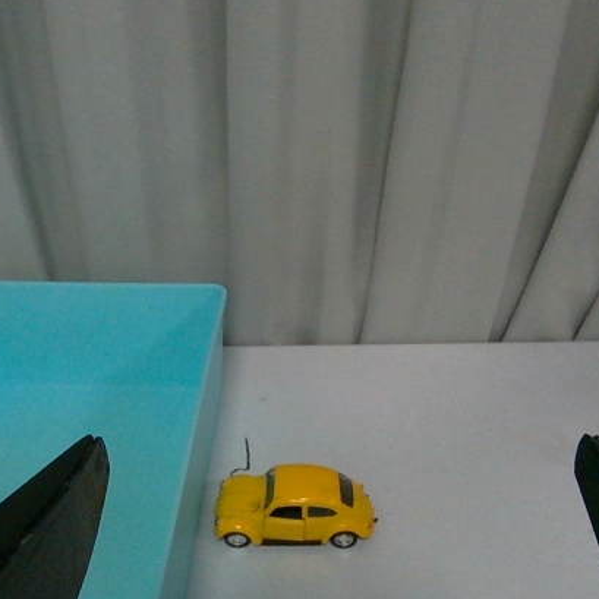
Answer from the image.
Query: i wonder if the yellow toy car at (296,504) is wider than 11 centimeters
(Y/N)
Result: N
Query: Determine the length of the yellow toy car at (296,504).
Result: My estimate is 10.2 centimeters.
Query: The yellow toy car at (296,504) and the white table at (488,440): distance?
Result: That's roughly 19.0 centimeters.
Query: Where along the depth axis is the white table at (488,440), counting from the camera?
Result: Close to 46.9 centimeters.
